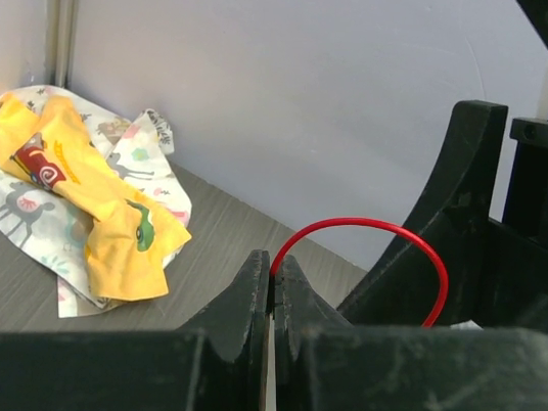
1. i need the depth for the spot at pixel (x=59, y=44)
0.68 m
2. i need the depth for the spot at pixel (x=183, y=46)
0.63 m
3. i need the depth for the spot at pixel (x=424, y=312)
0.18 m
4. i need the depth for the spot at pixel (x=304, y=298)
0.10 m
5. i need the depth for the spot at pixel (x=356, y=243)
0.74 m
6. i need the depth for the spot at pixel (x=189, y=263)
0.62 m
